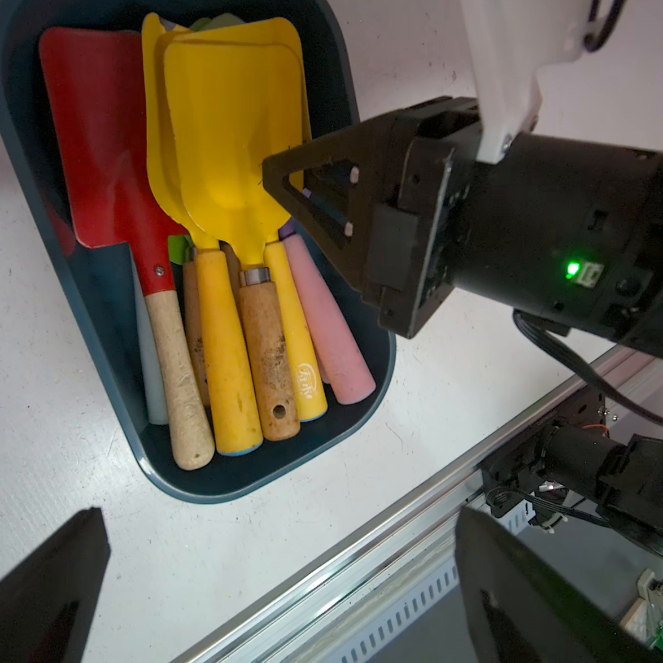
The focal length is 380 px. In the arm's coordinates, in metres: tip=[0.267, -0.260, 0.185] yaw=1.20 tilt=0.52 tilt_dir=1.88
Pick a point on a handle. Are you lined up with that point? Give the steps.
Handle: at (236, 421)
Going straight down, the gripper lands at: (187, 389)
Error right in the image ≈ 0.022 m
Error up in the image ≈ -0.014 m
Image right, in the arm's axes = (cos(yaw), sin(yaw)) = (cos(1.20), sin(1.20)) = (0.362, 0.932)
Image up, in the arm's axes = (-sin(yaw), cos(yaw)) = (-0.932, 0.362)
Move = error right × image right + error up × image up = 0.022 × (0.362, 0.932) + (-0.014) × (-0.932, 0.362) = (0.021, 0.015) m
New position = tip + move = (0.267, -0.260) + (0.021, 0.015) = (0.288, -0.245) m
Length of the move = √(0.021² + 0.015²) = 0.026 m
Lined up (within 0.02 m)? 0.026 ≥ 0.02, so no
